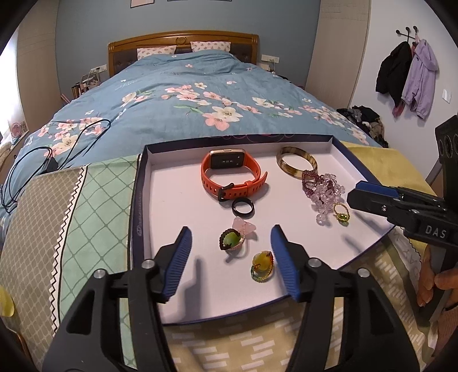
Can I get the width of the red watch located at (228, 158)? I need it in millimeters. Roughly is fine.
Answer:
Probably around 68 mm.
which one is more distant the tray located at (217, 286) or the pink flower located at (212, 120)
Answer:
It would be the pink flower.
